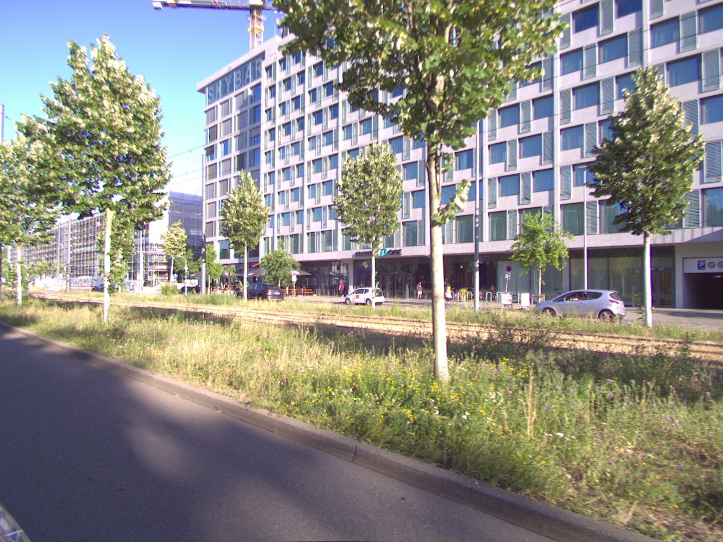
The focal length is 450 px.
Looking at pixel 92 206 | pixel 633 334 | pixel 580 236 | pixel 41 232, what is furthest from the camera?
pixel 580 236

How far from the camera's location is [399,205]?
19585 mm

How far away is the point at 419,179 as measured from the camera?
1711 inches

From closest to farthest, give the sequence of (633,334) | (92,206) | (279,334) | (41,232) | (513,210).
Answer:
(279,334), (92,206), (633,334), (41,232), (513,210)

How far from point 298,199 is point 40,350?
153 feet

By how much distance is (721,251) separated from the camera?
3051 cm

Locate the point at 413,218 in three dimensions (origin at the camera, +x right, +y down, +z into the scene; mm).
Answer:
(4952, -4859, 43489)

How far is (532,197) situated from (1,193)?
3387 centimetres

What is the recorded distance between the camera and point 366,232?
19.7 meters

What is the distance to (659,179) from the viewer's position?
12.7 m

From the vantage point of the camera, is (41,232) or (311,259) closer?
(41,232)

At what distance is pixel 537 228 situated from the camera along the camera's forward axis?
94.1 feet

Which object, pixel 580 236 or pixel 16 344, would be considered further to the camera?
pixel 580 236

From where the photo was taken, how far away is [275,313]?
1890 centimetres

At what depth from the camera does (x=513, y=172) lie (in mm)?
37311

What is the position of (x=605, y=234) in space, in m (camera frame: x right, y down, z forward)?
(17.08, -2.52, 32.78)

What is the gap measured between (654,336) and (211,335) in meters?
10.7

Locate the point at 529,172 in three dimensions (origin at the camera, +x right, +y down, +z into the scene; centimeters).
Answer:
(1321, -754, 3651)

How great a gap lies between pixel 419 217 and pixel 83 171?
34438 mm

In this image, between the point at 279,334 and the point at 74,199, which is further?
the point at 74,199

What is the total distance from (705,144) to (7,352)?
1741 centimetres

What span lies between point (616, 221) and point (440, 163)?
11061 millimetres

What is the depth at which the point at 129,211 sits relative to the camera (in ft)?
41.7
